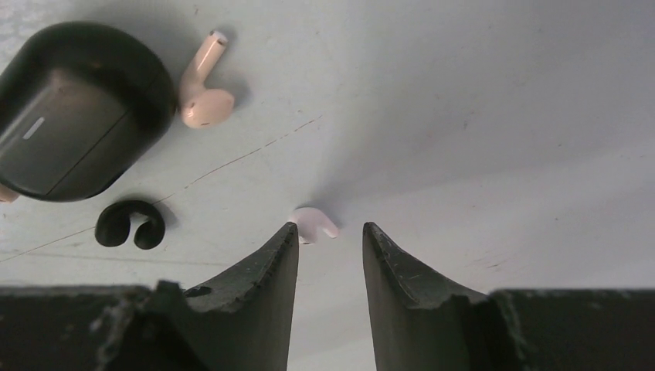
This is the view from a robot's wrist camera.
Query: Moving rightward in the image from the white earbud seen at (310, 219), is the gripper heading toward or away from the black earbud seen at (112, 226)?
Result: away from
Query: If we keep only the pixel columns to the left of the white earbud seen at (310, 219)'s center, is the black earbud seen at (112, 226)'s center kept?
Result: yes
